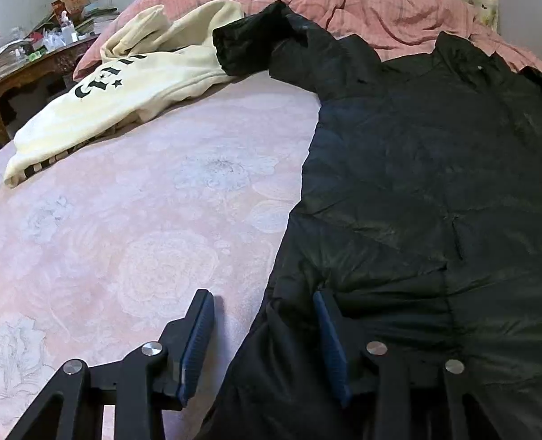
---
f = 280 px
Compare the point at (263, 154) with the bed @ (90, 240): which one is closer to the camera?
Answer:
bed @ (90, 240)
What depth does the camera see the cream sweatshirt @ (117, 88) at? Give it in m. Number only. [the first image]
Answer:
0.33
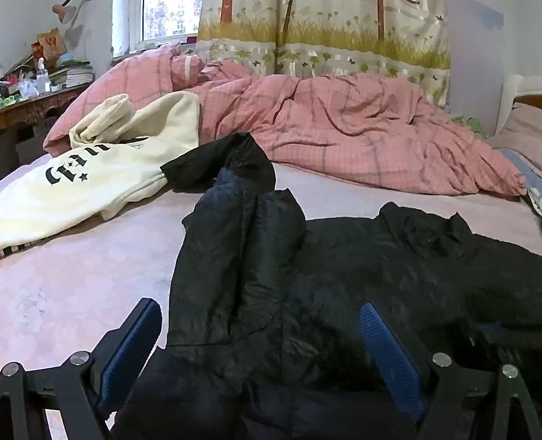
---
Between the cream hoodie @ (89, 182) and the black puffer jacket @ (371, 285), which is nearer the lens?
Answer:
black puffer jacket
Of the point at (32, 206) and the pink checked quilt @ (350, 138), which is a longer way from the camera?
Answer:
pink checked quilt @ (350, 138)
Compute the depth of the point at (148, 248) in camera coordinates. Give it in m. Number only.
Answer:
0.33
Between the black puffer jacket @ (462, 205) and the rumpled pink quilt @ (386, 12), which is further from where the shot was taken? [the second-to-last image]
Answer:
rumpled pink quilt
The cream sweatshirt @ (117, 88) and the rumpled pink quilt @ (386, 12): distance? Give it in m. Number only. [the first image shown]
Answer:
0.61
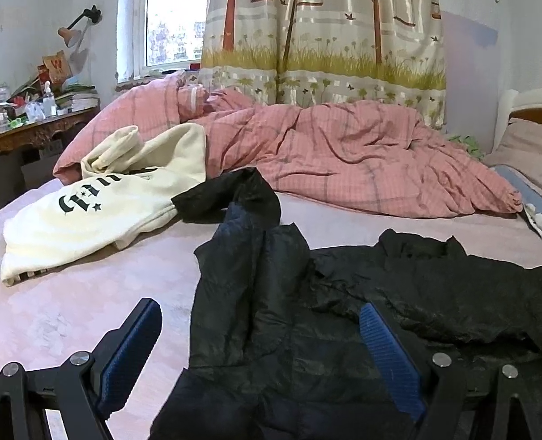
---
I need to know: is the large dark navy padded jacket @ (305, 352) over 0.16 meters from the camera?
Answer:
Yes.
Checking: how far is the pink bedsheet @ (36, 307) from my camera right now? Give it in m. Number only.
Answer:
0.26
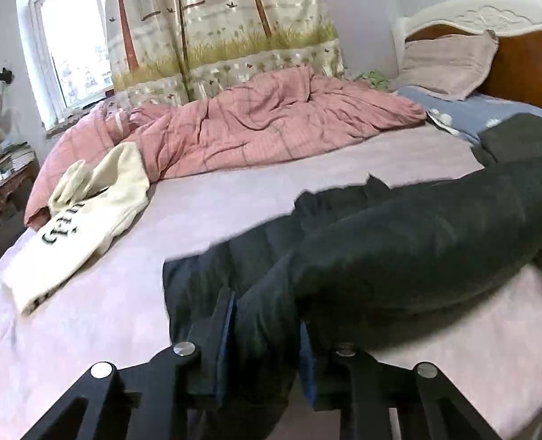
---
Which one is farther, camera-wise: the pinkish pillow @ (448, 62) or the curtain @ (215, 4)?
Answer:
curtain
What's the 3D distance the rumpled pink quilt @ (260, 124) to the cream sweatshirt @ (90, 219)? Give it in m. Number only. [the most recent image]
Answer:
0.56
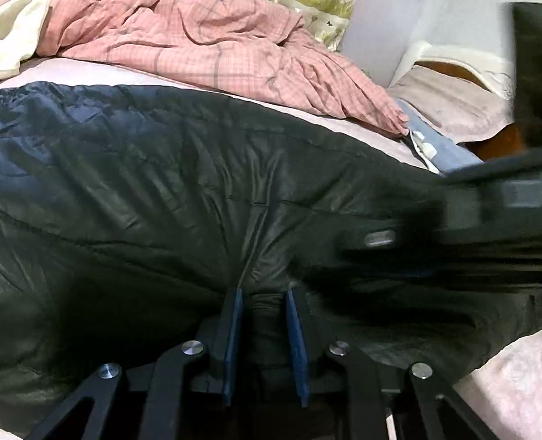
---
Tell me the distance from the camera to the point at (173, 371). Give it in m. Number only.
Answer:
0.06
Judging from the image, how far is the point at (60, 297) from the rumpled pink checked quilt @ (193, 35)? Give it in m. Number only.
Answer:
0.63
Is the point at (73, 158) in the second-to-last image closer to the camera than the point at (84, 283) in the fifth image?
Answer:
No.
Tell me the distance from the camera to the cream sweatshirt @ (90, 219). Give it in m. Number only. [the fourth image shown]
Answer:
0.52
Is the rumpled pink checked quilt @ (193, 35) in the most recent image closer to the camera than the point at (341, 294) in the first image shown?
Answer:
No.
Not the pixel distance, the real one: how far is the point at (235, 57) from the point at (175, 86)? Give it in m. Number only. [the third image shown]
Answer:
0.55
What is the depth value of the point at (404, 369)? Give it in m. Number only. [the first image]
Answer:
0.06
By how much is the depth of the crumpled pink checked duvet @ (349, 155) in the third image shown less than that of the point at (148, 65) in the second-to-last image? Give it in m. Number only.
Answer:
0.36
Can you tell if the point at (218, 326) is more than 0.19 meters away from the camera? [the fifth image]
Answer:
No.
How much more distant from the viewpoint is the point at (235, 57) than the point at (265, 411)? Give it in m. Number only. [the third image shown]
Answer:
0.88
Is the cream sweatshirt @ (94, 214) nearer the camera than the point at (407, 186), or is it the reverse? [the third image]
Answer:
cream sweatshirt @ (94, 214)
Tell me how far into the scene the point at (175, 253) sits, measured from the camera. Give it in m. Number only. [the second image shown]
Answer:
0.32
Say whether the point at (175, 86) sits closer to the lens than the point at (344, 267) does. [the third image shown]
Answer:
No.
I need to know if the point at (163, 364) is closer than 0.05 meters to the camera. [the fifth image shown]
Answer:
No.
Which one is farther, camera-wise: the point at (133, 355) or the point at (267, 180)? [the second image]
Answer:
point at (267, 180)
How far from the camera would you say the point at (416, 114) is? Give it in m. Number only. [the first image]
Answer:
0.26
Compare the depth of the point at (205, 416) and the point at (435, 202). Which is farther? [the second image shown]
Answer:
point at (435, 202)
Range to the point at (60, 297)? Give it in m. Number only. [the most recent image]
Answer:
0.08
